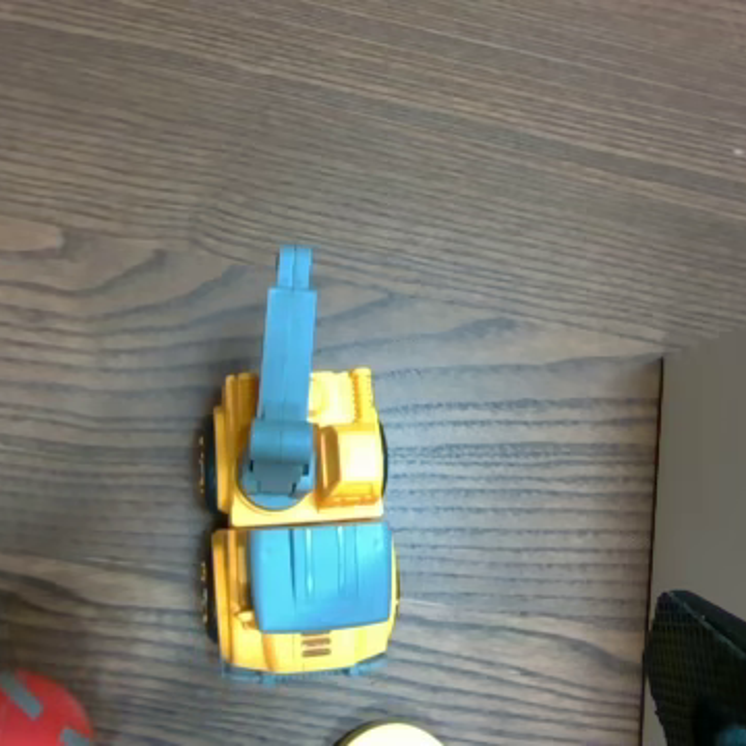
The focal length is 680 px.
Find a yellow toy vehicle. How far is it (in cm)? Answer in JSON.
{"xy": [301, 572], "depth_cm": 18.3}
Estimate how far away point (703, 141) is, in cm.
33.0
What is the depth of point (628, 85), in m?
0.330
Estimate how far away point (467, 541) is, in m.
0.263
